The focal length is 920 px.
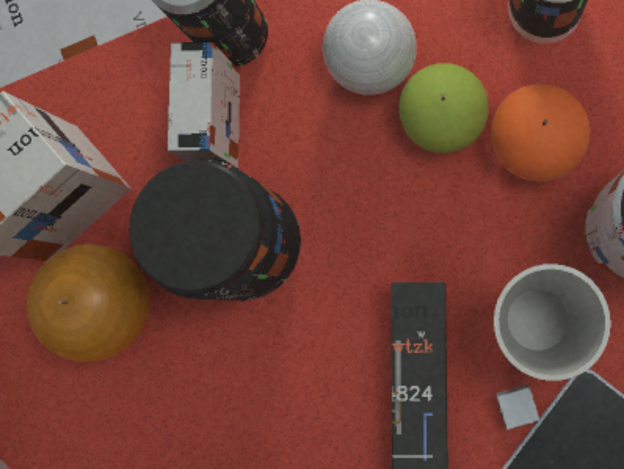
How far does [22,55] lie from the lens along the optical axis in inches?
57.52

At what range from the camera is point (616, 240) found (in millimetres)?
533

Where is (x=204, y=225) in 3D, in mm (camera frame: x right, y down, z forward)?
(-63, -6, 551)

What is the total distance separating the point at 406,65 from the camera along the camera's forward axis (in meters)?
0.63

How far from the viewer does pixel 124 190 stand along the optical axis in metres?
0.69

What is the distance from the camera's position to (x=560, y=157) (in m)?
0.60

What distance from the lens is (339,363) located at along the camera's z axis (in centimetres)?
66.6

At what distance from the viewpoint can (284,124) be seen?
68.6 centimetres

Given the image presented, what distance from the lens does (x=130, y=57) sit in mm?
709

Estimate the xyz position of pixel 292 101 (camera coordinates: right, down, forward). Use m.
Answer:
(-0.014, -0.100, 0.686)

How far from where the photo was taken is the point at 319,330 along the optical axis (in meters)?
0.67
